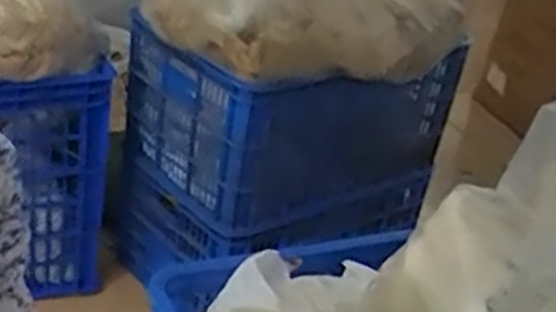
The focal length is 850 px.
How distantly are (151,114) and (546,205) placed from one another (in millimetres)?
931

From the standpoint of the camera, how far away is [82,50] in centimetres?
146.0

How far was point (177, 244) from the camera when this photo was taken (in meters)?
1.633

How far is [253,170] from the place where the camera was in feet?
4.762

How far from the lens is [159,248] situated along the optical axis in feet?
5.426

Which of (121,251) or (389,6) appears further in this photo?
(121,251)

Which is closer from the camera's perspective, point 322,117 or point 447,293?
point 447,293

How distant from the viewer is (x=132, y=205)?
168.4 centimetres

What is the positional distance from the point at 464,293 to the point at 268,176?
702 mm

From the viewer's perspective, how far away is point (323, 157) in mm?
1551

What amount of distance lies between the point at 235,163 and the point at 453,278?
689 mm

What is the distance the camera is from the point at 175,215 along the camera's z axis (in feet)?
5.351

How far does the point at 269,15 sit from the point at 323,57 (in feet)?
0.403

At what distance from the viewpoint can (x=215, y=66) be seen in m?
1.388

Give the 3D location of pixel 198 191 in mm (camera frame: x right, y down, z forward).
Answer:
(-149, 66, 1569)

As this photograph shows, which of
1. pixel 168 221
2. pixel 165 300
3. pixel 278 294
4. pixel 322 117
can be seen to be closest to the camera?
pixel 278 294

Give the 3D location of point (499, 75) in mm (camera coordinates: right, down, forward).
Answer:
(643, -233, 2632)

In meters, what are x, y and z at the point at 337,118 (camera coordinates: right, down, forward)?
(0.100, -0.064, 1.519)

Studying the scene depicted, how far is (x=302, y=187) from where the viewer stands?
153.2 centimetres

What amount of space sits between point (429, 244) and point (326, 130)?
0.660 meters

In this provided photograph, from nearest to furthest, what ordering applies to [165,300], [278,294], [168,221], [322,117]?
[278,294]
[165,300]
[322,117]
[168,221]

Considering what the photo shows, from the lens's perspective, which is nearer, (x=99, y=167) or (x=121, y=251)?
(x=99, y=167)

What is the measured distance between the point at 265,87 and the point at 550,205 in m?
0.603
